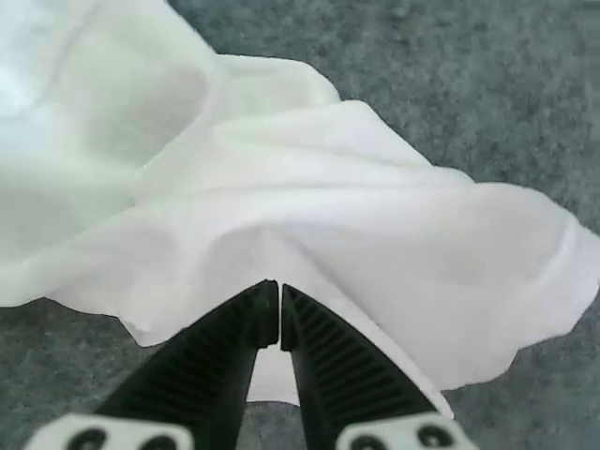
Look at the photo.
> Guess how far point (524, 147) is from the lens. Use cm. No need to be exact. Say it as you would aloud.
Twenty centimetres.
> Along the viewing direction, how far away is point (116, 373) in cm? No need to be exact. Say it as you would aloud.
Twenty-one centimetres.
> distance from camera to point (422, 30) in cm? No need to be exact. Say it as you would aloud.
Eighteen centimetres.
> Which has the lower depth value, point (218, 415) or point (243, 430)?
Point (218, 415).
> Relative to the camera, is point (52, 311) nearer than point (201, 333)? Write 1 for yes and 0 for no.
0
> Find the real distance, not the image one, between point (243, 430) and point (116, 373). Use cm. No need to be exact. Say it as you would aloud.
Seven centimetres.
